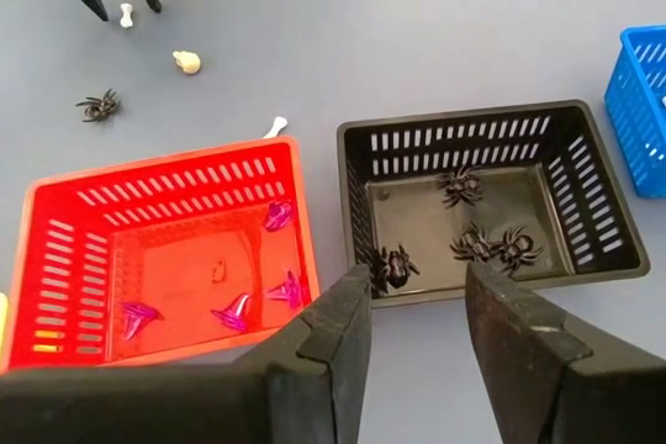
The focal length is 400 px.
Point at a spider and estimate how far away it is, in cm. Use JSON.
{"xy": [100, 104], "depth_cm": 31.2}
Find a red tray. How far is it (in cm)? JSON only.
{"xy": [59, 210], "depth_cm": 23.3}
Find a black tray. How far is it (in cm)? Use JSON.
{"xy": [479, 204], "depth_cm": 27.7}
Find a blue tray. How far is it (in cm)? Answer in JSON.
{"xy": [639, 74], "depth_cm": 24.9}
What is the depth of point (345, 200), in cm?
22.2
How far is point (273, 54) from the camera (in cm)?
33.2
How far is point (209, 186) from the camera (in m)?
0.253
